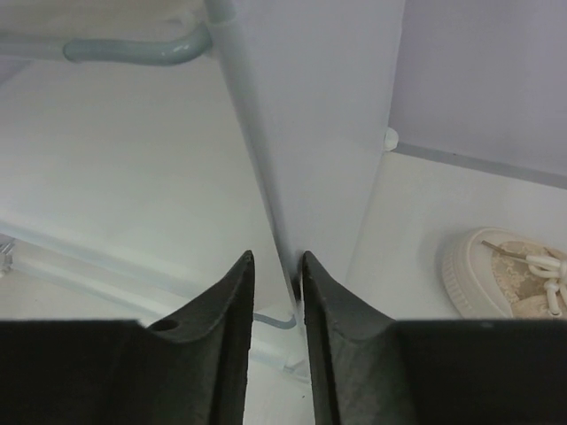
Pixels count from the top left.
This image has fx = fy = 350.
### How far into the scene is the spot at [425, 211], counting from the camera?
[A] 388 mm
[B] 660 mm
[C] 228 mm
[A] 388 mm

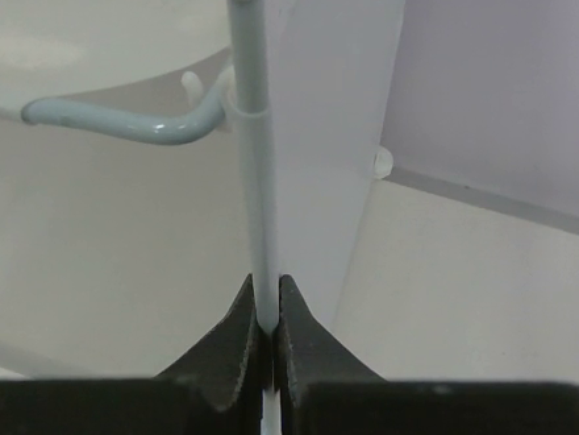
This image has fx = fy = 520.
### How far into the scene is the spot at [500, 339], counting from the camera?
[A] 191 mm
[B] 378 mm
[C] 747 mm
[B] 378 mm

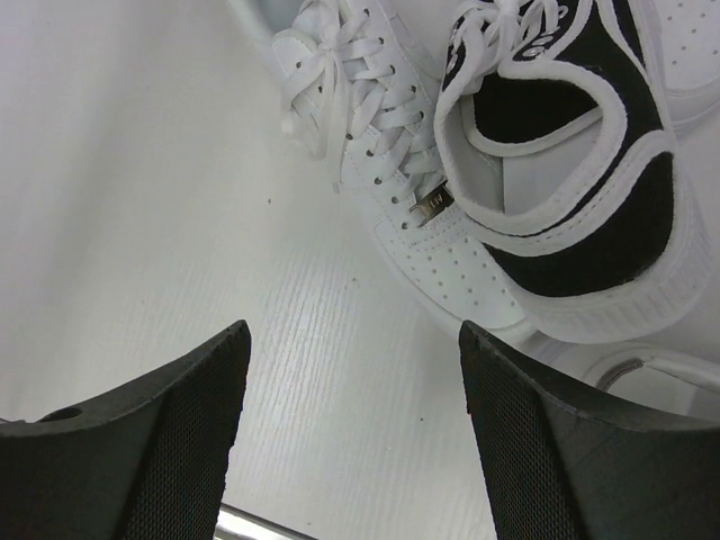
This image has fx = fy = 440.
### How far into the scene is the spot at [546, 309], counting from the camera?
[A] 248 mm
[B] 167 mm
[B] 167 mm

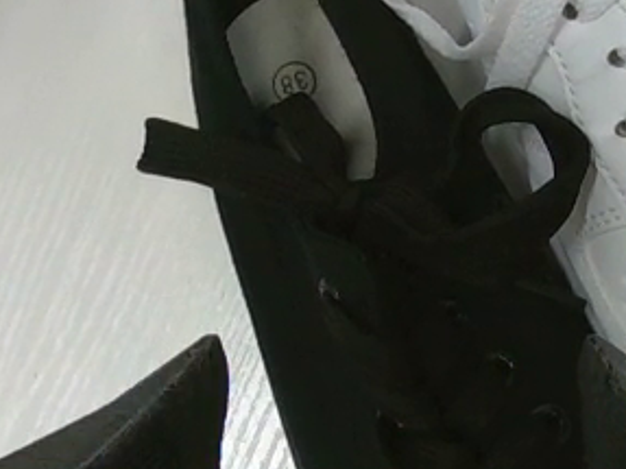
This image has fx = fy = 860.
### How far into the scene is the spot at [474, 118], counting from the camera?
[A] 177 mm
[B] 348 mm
[A] 177 mm

